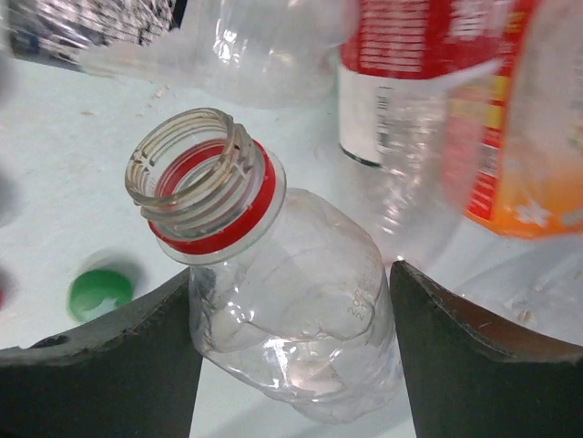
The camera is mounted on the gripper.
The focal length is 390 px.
farther object (the spot at (220,180) | the spot at (416,239)):
the spot at (416,239)
the spot at (368,358) depth estimate:
5.1 in
the spot at (460,374) depth:
3.0 in
camera range to the spot at (352,331):
4.8 in
camera range to the spot at (537,250):
12.5 in
lens-to-spot at (379,147) distance:
6.4 in
